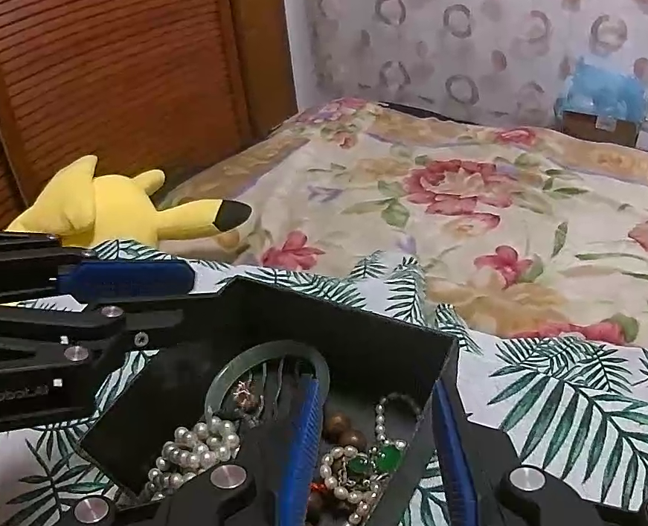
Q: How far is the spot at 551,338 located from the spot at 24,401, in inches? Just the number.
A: 24.2
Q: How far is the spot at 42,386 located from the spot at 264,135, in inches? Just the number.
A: 54.7
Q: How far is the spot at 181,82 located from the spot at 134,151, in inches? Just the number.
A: 9.0
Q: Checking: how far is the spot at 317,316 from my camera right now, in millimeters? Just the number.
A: 227
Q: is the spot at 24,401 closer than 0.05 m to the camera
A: No
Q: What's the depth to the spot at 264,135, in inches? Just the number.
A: 55.5
